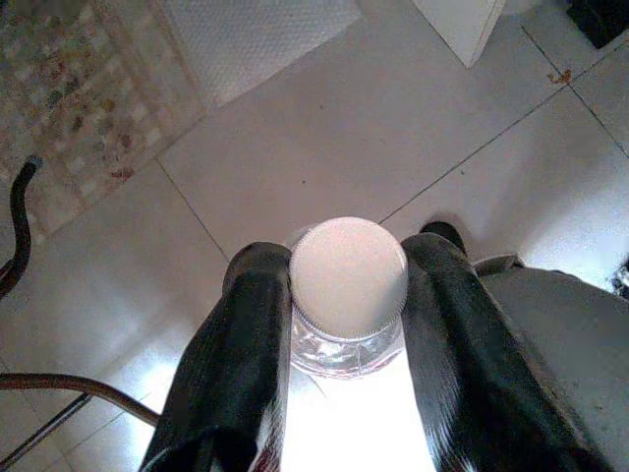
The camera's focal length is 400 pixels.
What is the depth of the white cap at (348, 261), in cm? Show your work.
Real size ≈ 2.7 cm
Edge pixels: (348, 217), (348, 339)
Size in the image = 339 - 217 = 122 px
Distance = focal length * real size / size in the image = 400 * 2.7 / 122 = 8.9 cm
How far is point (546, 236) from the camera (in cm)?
58.3
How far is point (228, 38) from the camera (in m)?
0.656
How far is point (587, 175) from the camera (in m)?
0.567
